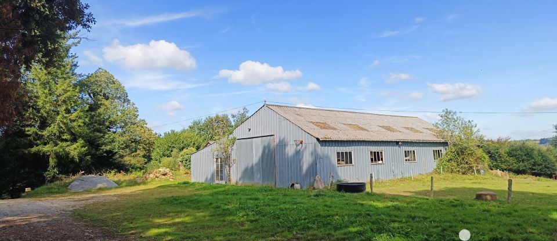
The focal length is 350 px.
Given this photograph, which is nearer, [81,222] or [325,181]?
[81,222]

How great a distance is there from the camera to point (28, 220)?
11773 mm

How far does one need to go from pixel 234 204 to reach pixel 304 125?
11.9 metres

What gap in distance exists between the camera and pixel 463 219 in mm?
8500

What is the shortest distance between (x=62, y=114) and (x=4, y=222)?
71.1 feet

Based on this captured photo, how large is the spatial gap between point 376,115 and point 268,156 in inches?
597

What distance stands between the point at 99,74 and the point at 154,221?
38767mm

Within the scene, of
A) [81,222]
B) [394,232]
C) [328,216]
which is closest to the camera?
[394,232]

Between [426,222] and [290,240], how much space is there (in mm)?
3383

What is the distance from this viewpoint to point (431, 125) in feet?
130

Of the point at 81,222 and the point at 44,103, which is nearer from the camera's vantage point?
the point at 81,222

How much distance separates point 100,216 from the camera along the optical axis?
41.1 ft

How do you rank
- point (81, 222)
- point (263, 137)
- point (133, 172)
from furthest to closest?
1. point (133, 172)
2. point (263, 137)
3. point (81, 222)

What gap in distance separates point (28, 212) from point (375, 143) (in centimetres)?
2065

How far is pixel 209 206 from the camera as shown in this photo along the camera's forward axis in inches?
505

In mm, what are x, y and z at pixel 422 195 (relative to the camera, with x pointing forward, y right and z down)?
(16281, 6685, 3484)

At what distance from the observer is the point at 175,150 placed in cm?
4775

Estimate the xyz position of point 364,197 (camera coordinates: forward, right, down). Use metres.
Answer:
(13.46, 3.32, 2.95)

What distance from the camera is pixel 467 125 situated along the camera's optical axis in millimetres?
31172

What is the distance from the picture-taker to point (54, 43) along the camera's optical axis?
11.5 meters

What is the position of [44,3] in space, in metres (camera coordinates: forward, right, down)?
(10.67, -7.14, -3.56)

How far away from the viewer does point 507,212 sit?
9.23 meters

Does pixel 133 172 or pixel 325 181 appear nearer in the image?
pixel 325 181
